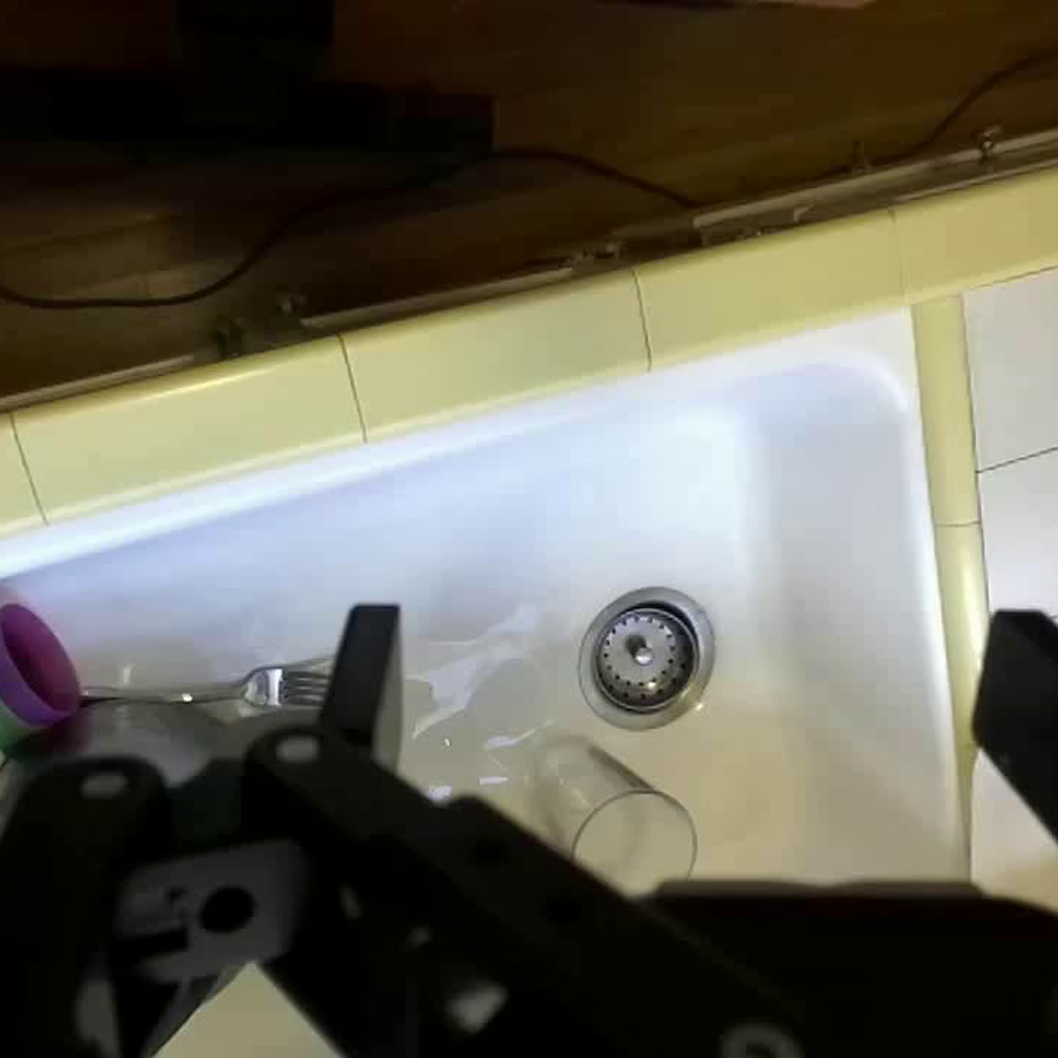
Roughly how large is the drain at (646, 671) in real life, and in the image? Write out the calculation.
Real span ≈ 11.1 cm
Endpoints: (646, 588), (646, 728)
Apparent span = 728 - 588 = 140 px
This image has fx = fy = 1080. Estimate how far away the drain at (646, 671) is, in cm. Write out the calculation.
Distance from the camera = focal length · real span / apparent span = 1080 · 11.1 / 140 = 85.6 cm
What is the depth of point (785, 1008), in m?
0.072
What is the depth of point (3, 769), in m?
0.689
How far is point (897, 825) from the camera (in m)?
0.798
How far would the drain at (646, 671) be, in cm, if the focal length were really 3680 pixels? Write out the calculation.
Distance from the camera = focal length · real span / apparent span = 3680 · 11.1 / 140 = 291.8 cm
